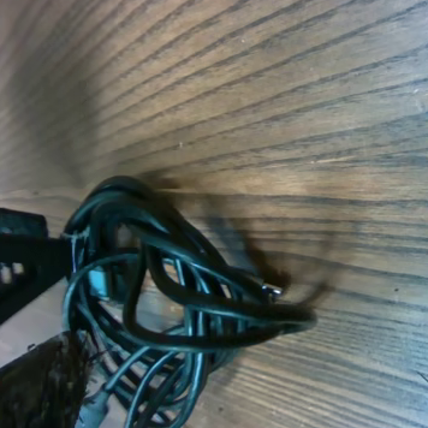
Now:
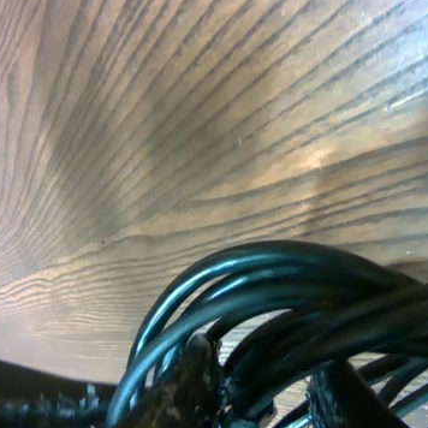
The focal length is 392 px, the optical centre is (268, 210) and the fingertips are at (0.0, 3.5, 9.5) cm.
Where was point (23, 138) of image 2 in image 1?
out of view
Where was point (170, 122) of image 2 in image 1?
[120, 102]
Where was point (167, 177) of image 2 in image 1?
[108, 153]
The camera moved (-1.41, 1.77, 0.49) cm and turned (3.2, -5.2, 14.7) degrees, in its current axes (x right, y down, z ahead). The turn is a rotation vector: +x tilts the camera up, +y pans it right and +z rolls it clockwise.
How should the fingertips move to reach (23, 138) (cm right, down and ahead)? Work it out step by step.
Match in image 1: out of view, so can't triangulate
Estimated depth ≈ 26.9 cm
Right of the camera ≈ -17.0 cm
Down from the camera ≈ -5.0 cm
Offset = (right, down, depth) - fingertips = (-17.0, -5.0, 26.9) - (0.0, 3.5, 9.5) = (-17.0, -8.5, 17.4) cm
Between the fingers? no
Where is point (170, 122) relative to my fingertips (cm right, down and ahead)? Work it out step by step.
Match in image 1: (120, 102)
Lens distortion: small
With the camera's turn undone = (120, 102) rotated by (-3.2, 5.2, -14.7) degrees = (142, 163)
Disparity in y = 163 - 122 = 41 px
Pixels from centre = 163 - 210 = -47 px
Depth = (focal length × move down - pixels from centre × move ahead) / disparity = (392 × 1.77 - (-47) × 0.49) / 41 = (693.84 - (-23.03)) / 41 = 716.87 / 41 = 17.5 cm
Right of the camera = (x - centre x) × depth / focal length = (170 - 268) × 17.5 / 392 = -4.4 cm
Down from the camera = (y - centre y) × depth / focal length = (122 - 210) × 17.5 / 392 = -3.9 cm
Offset = (right, down, depth) - fingertips = (-4.4, -3.9, 17.5) - (0.0, 3.5, 9.5) = (-4.4, -7.4, 8.0) cm
Between the fingers? no
